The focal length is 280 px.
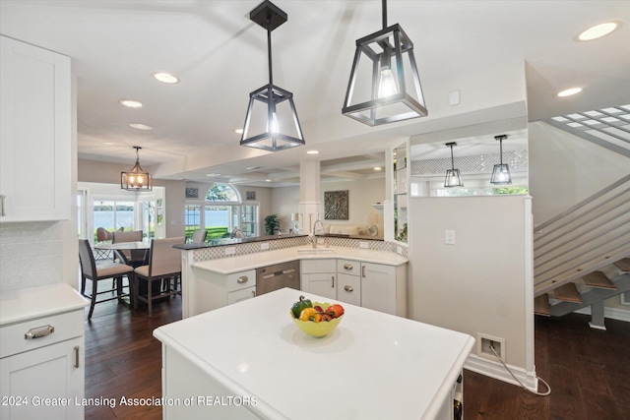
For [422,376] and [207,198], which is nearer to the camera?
[422,376]

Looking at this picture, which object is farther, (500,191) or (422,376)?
(500,191)

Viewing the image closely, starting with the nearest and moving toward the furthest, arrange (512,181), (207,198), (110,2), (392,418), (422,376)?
(392,418)
(422,376)
(110,2)
(512,181)
(207,198)

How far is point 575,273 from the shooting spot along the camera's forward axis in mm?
3217

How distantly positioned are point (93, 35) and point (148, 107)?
1.17m

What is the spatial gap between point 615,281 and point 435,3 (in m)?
3.99

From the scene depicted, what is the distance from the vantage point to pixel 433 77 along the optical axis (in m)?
2.10

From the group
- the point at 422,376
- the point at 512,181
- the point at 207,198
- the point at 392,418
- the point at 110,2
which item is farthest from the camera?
the point at 207,198

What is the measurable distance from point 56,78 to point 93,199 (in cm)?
812

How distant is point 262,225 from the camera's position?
35.7ft

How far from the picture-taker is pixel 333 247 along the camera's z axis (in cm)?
389

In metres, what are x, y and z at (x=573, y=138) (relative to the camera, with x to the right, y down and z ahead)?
(3.42, -0.95, 3.72)

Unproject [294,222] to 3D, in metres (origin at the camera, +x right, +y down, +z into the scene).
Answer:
(-0.31, 0.20, 4.36)

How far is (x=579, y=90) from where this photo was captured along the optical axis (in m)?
2.37

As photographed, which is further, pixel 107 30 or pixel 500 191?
pixel 500 191

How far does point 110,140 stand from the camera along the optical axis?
392 cm

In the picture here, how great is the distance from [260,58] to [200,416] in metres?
1.94

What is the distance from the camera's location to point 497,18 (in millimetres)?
1464

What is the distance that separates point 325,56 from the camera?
182cm

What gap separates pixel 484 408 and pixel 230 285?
2.14 m

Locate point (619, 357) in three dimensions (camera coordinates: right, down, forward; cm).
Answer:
(281, 136, 259)

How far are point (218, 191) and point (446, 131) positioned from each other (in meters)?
8.44

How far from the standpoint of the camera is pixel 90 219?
8.05 m
